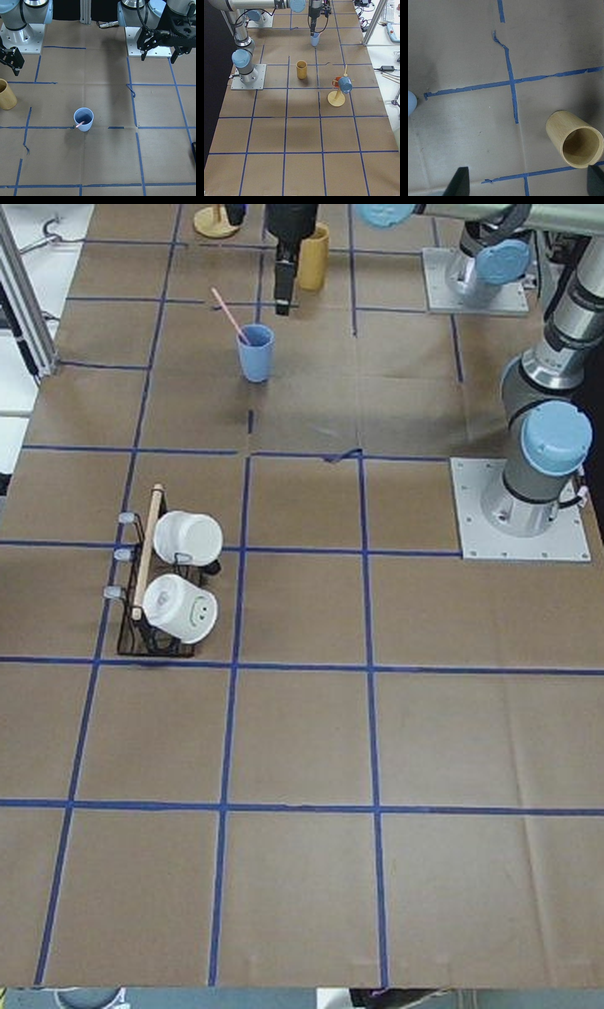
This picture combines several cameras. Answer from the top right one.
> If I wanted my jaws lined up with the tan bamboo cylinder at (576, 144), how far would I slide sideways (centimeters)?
Right 13.0 centimetres.
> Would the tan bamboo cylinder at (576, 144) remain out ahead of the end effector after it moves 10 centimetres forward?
Yes.
